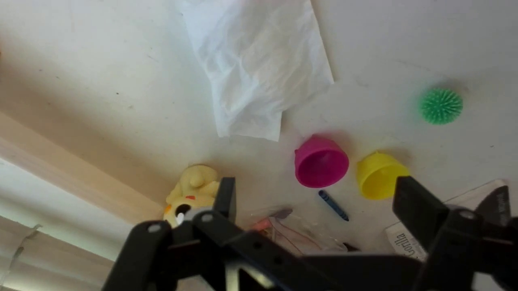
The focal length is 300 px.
**Is the pink bowl seen at (312, 174) small enough across to fit a 2.6 centimeters opening?**
No.

**Is the pink bowl seen at (312, 174) or is the white cloth seen at (257, 45) the farther one from the camera?**
The pink bowl.

**Which is nearer to us in this shot, the spiky green toy seen at (441, 101) or the yellow bowl seen at (380, 169)?**
The spiky green toy.

